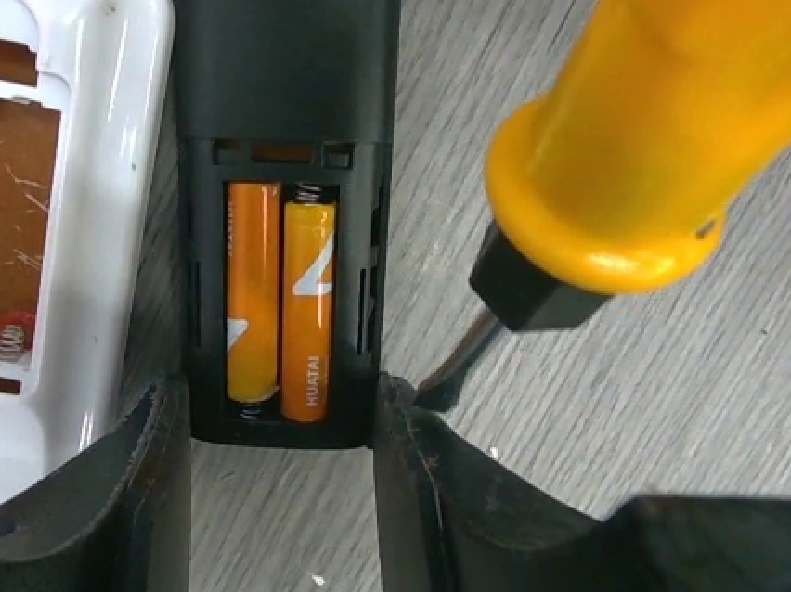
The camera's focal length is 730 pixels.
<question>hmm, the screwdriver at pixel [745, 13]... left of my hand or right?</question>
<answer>My answer: right.</answer>
